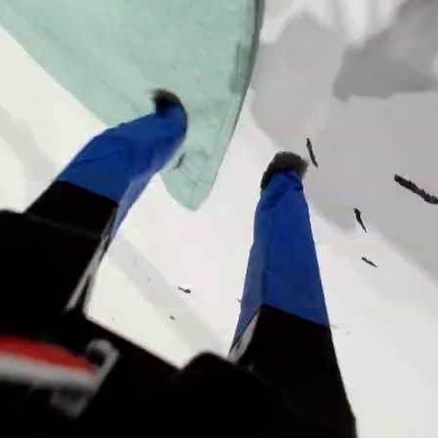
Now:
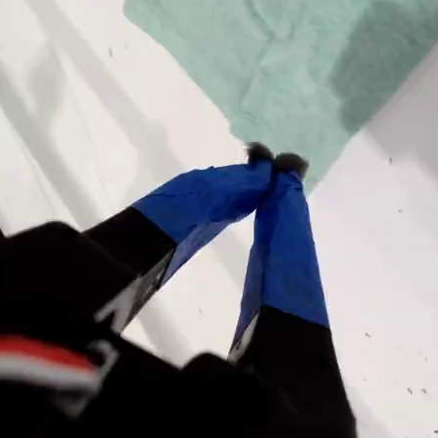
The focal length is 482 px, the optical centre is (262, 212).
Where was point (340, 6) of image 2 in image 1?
out of view
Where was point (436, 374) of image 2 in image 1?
[349, 361]
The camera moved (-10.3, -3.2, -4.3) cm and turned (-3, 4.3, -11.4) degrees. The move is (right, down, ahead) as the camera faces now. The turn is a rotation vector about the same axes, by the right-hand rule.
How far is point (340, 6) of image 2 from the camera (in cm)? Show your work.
Same point in image 1: out of view, so can't triangulate
Depth by eye ≈ 27.9 cm
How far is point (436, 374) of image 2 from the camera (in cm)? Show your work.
Same point in image 1: (349, 361)
Lens distortion: small
Corrected for the turn = (349, 361) rotated by (3, -4.3, 11.4) degrees = (283, 343)
Shift in x = 283 - 436 = -153 px
Pixels from centre = 283 - 262 = 21 px
Depth = (focal length × move right - pixels from centre × move ahead) / shift = (482 × (-10.3) - 21 × (-4.3)) / (-153) = (-4964.6 - (-90.3)) / (-153) = -4874.3 / (-153) = 31.9 cm
